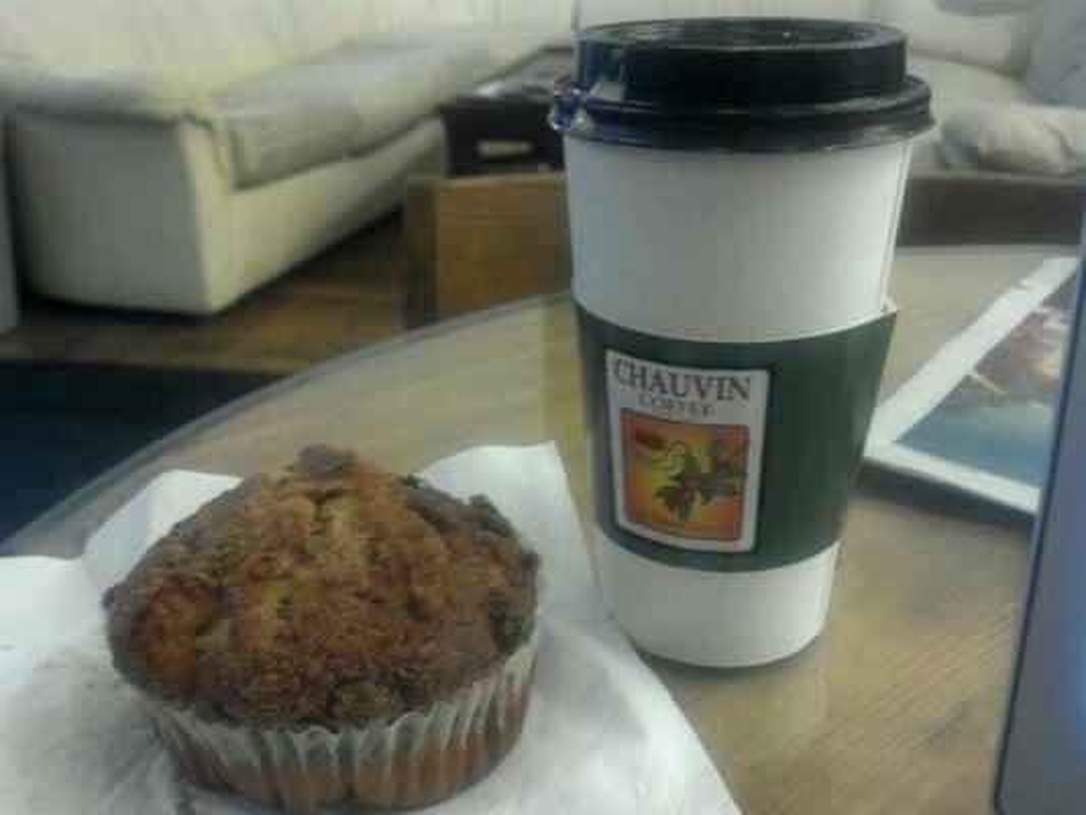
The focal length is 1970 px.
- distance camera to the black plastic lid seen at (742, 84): 47.1 cm
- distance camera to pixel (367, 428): 72.0 cm
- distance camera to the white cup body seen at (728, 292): 50.1 cm
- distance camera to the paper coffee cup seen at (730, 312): 50.3 cm
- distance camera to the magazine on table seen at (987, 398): 72.0 cm
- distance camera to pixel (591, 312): 52.9 cm
